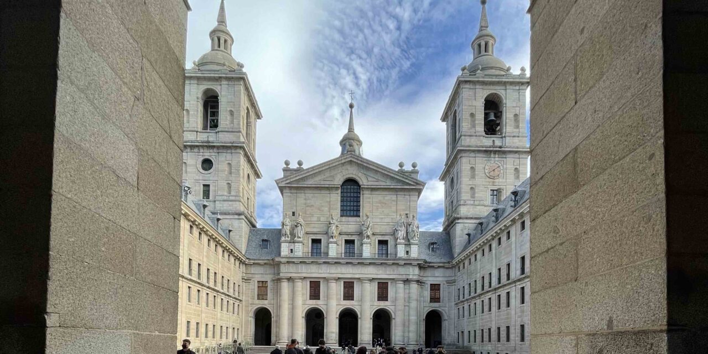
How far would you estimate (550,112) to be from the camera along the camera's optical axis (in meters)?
5.90

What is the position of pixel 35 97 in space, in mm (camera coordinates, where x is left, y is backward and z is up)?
(2048, -3807, 510)

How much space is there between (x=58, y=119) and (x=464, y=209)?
57.4 metres

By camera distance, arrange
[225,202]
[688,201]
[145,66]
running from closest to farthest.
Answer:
[688,201]
[145,66]
[225,202]

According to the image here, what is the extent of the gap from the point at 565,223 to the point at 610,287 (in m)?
1.09

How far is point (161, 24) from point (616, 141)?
4.30 meters

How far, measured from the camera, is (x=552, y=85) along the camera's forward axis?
582 cm

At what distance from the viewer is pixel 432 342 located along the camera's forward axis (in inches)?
2544

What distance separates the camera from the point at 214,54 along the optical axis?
208 ft

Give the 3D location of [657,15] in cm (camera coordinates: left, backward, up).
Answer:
(-192, -375, 102)

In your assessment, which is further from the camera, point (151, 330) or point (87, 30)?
point (151, 330)

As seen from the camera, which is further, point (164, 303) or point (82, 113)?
point (164, 303)

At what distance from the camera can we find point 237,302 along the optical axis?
57188 millimetres

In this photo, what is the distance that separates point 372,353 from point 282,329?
2594cm

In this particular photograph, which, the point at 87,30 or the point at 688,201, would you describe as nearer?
the point at 688,201

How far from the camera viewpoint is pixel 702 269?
3.51 metres

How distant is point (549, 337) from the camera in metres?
5.64

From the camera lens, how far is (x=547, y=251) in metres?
5.77

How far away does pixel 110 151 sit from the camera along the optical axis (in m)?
4.62

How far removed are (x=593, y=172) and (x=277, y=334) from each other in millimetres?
55952

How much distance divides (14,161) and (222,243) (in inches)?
1880

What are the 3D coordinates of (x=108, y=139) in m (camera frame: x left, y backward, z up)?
(1.90, -4.59, 0.29)

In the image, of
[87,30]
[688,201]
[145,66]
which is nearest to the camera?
[688,201]
